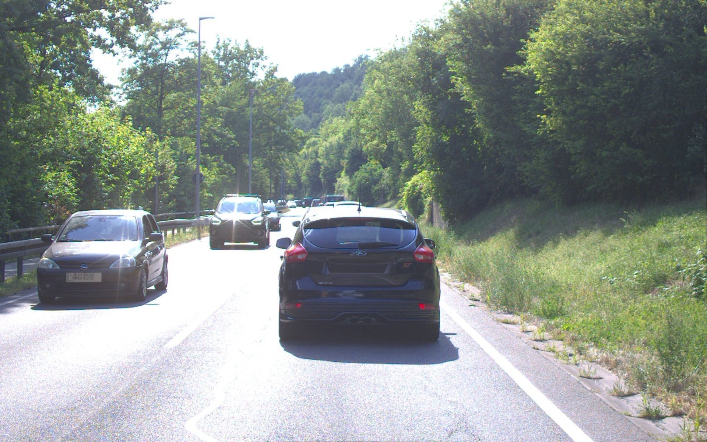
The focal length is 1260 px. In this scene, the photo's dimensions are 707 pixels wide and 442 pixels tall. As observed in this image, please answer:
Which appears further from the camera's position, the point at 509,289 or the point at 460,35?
the point at 460,35

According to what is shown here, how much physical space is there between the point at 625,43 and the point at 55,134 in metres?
23.3

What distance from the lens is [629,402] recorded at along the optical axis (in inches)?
397

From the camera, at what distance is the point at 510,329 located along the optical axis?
15.2m

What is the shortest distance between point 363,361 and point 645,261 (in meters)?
8.69

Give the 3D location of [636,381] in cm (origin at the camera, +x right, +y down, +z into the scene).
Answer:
(242, 139, 1071)

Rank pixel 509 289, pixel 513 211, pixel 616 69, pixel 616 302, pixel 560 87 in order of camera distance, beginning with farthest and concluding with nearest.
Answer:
pixel 513 211, pixel 560 87, pixel 616 69, pixel 509 289, pixel 616 302

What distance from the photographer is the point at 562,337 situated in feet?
46.8

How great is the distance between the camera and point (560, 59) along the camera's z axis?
29.6 m

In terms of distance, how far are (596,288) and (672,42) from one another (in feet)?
29.6

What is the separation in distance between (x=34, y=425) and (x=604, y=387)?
4787 millimetres

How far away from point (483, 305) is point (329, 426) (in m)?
10.5

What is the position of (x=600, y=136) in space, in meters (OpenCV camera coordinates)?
(5.71, -1.83, 28.91)

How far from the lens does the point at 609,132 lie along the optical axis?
93.5 ft

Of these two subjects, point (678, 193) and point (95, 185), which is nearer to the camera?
point (678, 193)

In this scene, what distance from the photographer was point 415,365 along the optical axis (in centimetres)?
1190

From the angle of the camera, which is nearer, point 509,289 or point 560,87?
point 509,289

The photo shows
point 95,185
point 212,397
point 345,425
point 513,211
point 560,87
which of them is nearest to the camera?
point 345,425

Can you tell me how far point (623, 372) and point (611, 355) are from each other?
929 mm

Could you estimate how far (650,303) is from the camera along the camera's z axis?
15369mm

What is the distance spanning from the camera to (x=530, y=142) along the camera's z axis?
38304mm

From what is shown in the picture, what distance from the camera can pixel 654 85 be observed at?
26332 mm

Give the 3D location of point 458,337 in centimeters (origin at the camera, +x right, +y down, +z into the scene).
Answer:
(124, 138, 1452)
